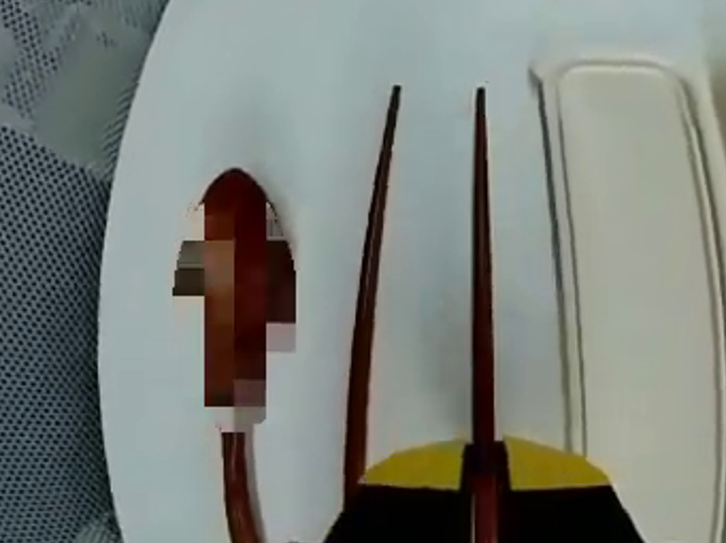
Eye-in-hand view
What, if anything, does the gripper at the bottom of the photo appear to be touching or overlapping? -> A dark reddish-brown stick
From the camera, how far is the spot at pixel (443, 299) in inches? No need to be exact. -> about 5 inches
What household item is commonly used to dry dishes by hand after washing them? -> A tea towel
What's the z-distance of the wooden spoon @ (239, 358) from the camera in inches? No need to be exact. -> about 6 inches
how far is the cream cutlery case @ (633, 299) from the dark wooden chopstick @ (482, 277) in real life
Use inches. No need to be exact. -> about 2 inches
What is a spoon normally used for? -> Eating or stirring food
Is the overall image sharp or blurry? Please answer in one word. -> Blurry
